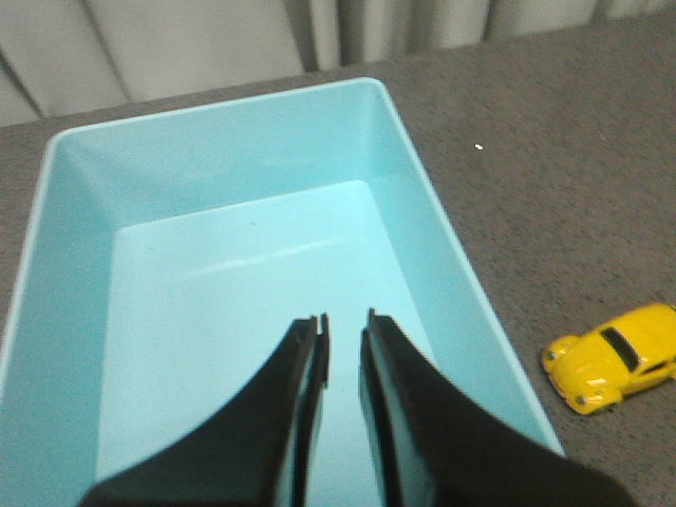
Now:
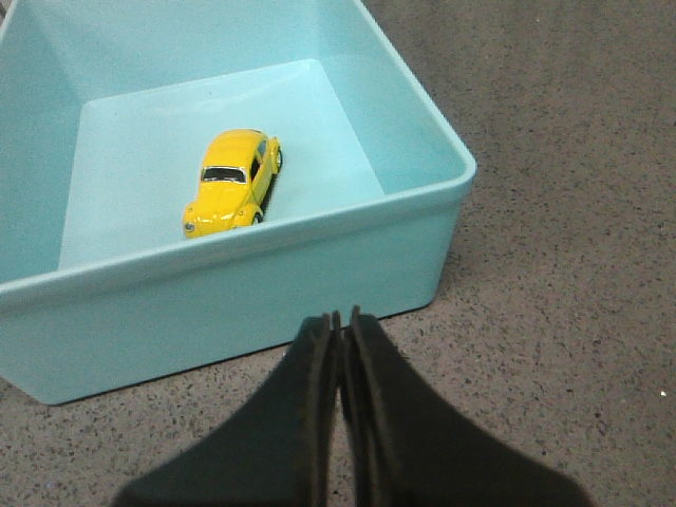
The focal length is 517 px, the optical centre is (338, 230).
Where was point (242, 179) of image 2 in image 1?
hidden
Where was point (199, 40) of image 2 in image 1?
[239, 167]
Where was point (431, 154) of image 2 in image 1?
hidden
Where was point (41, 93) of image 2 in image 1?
[76, 254]
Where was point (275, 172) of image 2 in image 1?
hidden
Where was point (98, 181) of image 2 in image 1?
[137, 344]
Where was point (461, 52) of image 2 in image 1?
[517, 172]
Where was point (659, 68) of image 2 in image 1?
out of view
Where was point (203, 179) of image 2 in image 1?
hidden
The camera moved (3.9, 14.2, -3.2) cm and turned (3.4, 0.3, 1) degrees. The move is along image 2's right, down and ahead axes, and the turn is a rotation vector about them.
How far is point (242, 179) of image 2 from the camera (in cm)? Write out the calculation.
Match in image 1: hidden, so can't triangulate
Estimated depth ≈ 33.3 cm
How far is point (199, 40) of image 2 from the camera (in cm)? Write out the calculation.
Match in image 1: (239, 167)
Lens distortion: small
With the camera's turn undone = (239, 167) rotated by (-3.4, -0.3, -1) degrees = (236, 200)
Shift in y = 200 − 40 = 160 px
Pixels from centre = 200 − 230 = -30 px
Depth = (focal length × move down − pixels from centre × move ahead) / shift = (517 × 14.2 − (-30) × (-3.2)) / 160 = (7341.4 − 96) / 160 = 7245.4 / 160 = 45.3 cm
